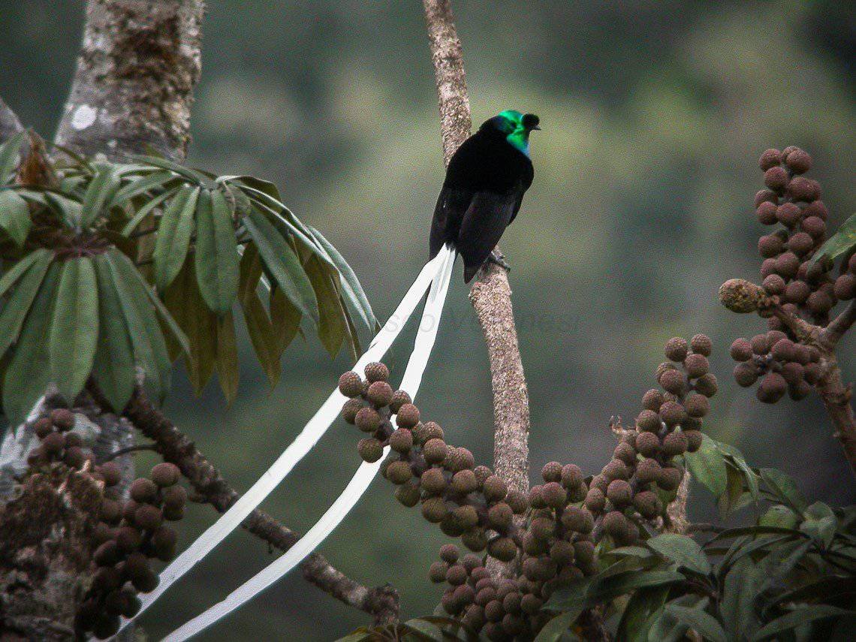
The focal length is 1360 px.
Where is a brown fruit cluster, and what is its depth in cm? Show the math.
Pixel: (794, 238)
Edges: (776, 149), (815, 322)
Span in pixels = sqrt((815 - 776)^2 + (322 - 149)^2) = 177 px
Physical span ≈ 18.6 cm
Depth = focal length * physical span / span in pixels = 1360 * 18.6 / 177 = 142.9 cm
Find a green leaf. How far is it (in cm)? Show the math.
Pixel: (112, 342)
Edges: (102, 258), (119, 411)
Span in pixels = sqrt((119 - 102)^2 + (411 - 258)^2) = 154 px
Physical span ≈ 15.0 cm
Depth = focal length * physical span / span in pixels = 1360 * 15.0 / 154 = 132.5 cm
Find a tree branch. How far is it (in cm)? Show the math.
Pixel: (257, 517)
Edges: (90, 386), (387, 622)
Span in pixels = sqrt((387 - 90)^2 + (622 - 386)^2) = 379 px
Physical span ≈ 41.3 cm
Depth = focal length * physical span / span in pixels = 1360 * 41.3 / 379 = 148.2 cm
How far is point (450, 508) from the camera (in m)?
1.36
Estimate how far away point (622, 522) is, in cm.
135.6
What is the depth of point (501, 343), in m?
1.82
